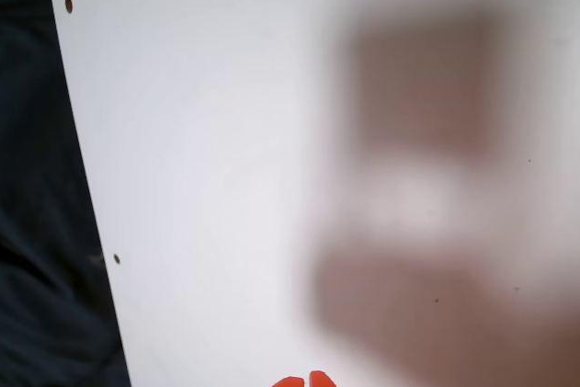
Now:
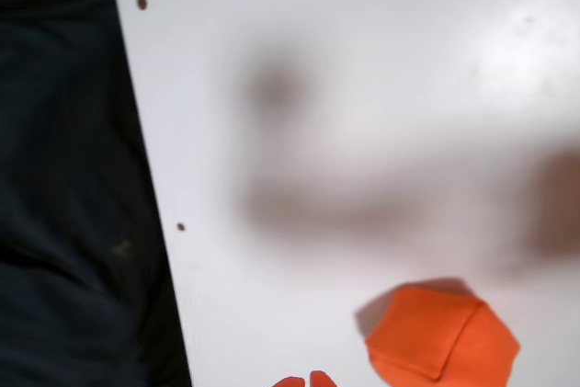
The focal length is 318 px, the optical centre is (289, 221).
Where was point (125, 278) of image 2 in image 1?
[101, 291]
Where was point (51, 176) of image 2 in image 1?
[25, 179]
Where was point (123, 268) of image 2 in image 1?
[99, 281]
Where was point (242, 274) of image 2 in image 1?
[174, 336]
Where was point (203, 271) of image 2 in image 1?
[140, 318]
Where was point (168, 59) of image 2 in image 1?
[92, 71]
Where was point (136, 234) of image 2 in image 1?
hidden
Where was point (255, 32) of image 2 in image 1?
[169, 45]
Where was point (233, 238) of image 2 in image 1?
[163, 294]
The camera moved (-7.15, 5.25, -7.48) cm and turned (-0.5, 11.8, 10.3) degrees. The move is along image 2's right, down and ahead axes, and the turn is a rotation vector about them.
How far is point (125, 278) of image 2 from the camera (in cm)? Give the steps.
Same point in image 1: (101, 291)
Lens distortion: small
Corrected for the turn = (101, 291) rotated by (0.5, -11.8, -10.3) degrees = (19, 343)
Parallax in x = 19 - 125 = -106 px
Pixels from centre = 19 - 289 = -270 px
Depth = (focal length * move right - pixels from centre * move ahead) / parallax = (318 * (-7.15) - (-270) * (-7.48)) / (-106) = (-2273.7 - 2019.6) / (-106) = -4293.3 / (-106) = 40.5 cm
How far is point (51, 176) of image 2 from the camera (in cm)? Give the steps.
Same point in image 1: (25, 179)
Lens distortion: small
Corrected for the turn = (25, 179) rotated by (0.5, -11.8, -10.3) degrees = (-116, 232)
Parallax in x = -116 - 51 = -167 px
Pixels from centre = -116 - 289 = -405 px
Depth = (focal length * move right - pixels from centre * move ahead) / parallax = (318 * (-7.15) - (-405) * (-7.48)) / (-167) = (-2273.7 - 3029.4) / (-167) = -5303.1 / (-167) = 31.8 cm
